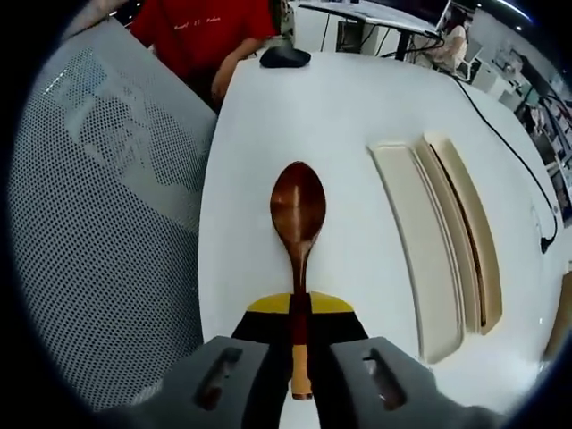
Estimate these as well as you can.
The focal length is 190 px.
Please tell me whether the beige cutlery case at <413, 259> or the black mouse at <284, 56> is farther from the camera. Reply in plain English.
In this photo, of the beige cutlery case at <413, 259> and the black mouse at <284, 56>, the more distant one is the black mouse.
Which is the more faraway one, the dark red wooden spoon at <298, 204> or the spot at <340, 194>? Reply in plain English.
Looking at the dark red wooden spoon at <298, 204> and the spot at <340, 194>, the one further back is the spot at <340, 194>.
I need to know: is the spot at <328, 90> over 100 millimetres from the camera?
yep
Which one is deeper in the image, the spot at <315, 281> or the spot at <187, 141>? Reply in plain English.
For the spot at <187, 141> versus the spot at <315, 281>, the deeper object is the spot at <187, 141>.
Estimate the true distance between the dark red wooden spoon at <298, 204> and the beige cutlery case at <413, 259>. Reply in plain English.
The direct distance between the dark red wooden spoon at <298, 204> and the beige cutlery case at <413, 259> works out to 114 millimetres.
